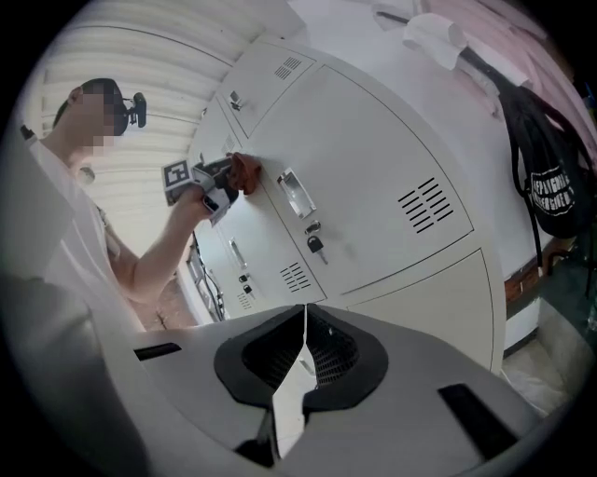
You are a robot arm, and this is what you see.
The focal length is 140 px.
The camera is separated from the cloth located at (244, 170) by 11.7 inches.
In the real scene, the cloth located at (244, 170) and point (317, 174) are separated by 6.9 inches, point to point.
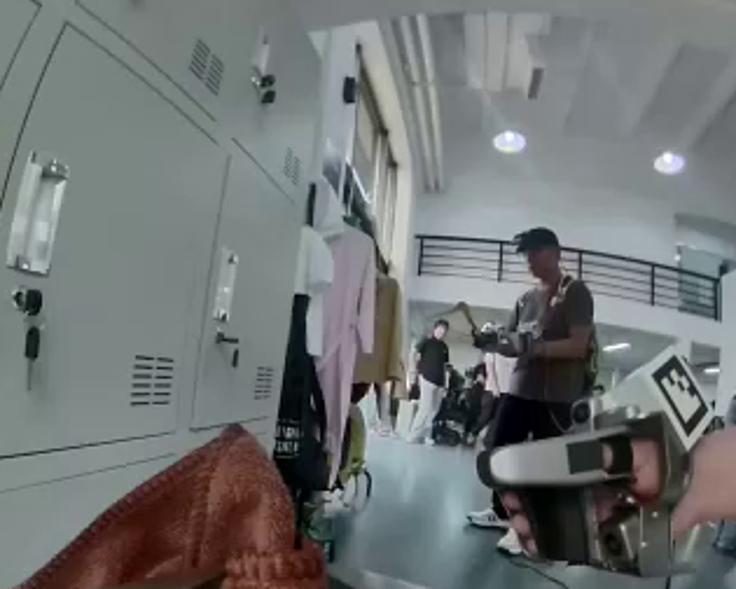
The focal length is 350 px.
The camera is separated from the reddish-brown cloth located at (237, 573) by 2.2 inches.
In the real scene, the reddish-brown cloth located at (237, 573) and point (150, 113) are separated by 18.6 inches, point to point.
